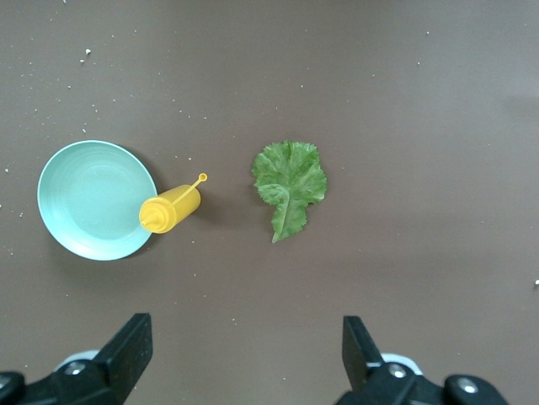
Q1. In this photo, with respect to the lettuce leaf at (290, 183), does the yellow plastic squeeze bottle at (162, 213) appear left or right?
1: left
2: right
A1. 1

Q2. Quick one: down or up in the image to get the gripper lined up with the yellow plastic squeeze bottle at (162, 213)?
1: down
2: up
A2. 2

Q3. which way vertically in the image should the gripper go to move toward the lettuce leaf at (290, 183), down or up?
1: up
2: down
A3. 1

